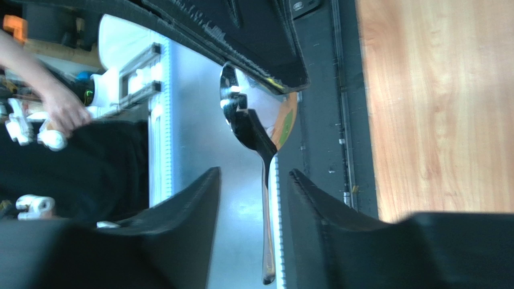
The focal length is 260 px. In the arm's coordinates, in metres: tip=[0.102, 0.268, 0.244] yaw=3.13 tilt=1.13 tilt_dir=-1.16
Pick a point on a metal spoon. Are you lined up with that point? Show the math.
Metal spoon: pixel (241, 118)
Where the gripper would land, going straight down: (378, 169)
Offset right in the image ≈ 0.022 m (measured in the arm's xy plane; from this camera angle, the point appears left of the landing spot)
Offset up in the image ≈ 0.025 m
Image right, in the arm's axes = (cos(yaw), sin(yaw)) = (cos(3.13), sin(3.13)) = (-1.000, 0.012)
Image up, in the arm's axes = (-sin(yaw), cos(yaw)) = (-0.012, -1.000)
Move = offset right · image right + offset up · image up = 0.022 · (-1.000, 0.012) + 0.025 · (-0.012, -1.000) = (-0.022, -0.025) m
Goal = tip + move = (0.102, 0.268) + (-0.022, -0.025) = (0.080, 0.243) m
Distance to move = √((-0.022)² + (-0.025)²) = 0.033 m
Lined up (within 0.02 m)? 0.033 ≥ 0.02, so no
